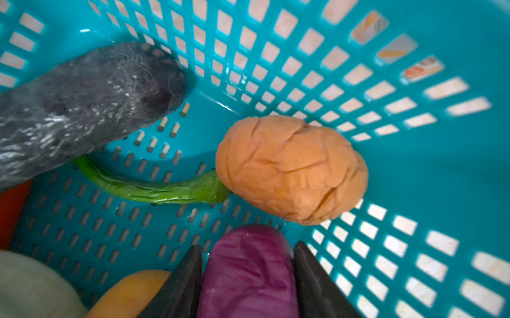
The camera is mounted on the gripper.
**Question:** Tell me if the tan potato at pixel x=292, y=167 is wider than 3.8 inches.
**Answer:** no

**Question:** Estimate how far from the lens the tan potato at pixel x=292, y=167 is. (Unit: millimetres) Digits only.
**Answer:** 78

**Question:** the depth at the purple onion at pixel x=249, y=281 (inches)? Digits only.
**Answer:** 2.7

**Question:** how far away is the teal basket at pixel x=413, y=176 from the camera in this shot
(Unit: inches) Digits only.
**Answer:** 3.4

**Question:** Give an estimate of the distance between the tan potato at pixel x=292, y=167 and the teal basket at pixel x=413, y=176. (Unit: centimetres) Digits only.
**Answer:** 6.2

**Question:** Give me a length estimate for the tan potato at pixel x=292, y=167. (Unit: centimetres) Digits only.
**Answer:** 7.7

